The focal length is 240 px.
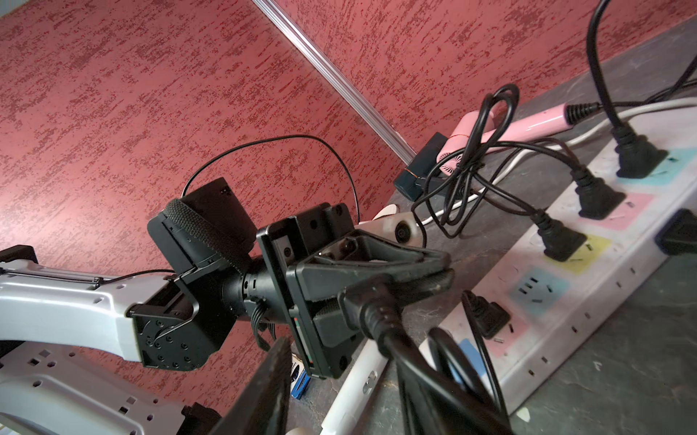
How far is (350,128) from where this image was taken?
0.80 metres

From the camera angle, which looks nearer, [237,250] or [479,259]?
[237,250]

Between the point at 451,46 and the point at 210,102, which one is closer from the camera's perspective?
the point at 451,46

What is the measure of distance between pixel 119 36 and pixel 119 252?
0.49 metres

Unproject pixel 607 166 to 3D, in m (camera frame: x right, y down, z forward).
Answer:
(0.237, -0.039, 0.219)

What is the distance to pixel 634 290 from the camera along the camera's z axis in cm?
17.4

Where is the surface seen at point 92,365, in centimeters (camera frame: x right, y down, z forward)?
(-30.2, 17.1, 29.3)

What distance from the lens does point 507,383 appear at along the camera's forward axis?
17.9 centimetres

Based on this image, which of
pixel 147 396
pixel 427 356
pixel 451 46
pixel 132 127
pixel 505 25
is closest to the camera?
pixel 427 356

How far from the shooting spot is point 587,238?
19.5cm

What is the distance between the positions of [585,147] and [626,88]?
92 mm

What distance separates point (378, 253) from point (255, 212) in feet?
1.88

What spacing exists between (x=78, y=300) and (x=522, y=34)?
688 mm

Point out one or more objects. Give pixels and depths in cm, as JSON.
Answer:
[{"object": "power strip", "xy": [618, 271], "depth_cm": 17.0}]

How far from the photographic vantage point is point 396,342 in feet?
0.28

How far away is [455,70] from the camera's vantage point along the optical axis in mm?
544

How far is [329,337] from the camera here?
0.14 metres

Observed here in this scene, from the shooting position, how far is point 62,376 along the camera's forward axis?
26.7cm
